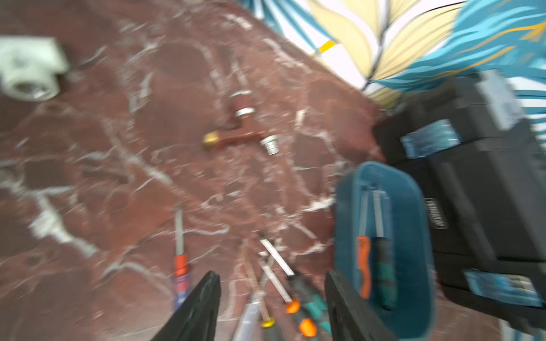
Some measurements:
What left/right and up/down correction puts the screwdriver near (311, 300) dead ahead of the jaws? Right: 0.056 meters and down: 0.191 meters
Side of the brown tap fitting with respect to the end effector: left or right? Left
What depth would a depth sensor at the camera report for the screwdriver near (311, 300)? 0.273 meters
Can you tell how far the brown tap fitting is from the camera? 0.307 meters
